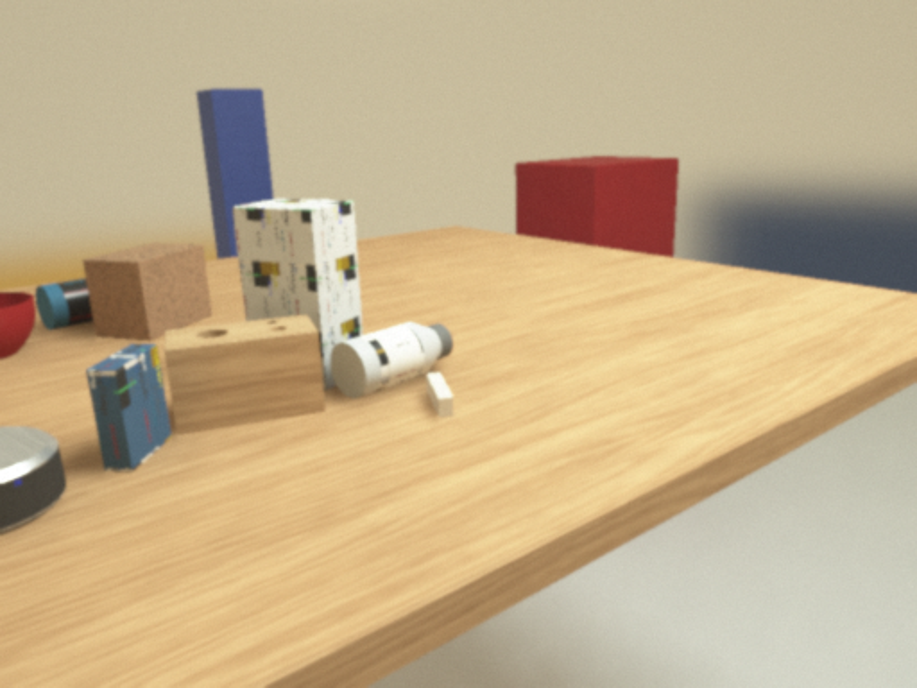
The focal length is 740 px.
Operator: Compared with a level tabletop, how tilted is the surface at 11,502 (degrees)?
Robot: About 90°.
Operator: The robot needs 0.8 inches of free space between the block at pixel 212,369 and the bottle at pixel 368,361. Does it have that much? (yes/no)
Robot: No.
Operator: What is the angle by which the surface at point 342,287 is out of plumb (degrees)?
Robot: About 0°.
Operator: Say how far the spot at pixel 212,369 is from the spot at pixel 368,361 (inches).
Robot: About 4.4 inches.
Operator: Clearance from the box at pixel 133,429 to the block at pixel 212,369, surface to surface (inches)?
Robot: About 0.2 inches.
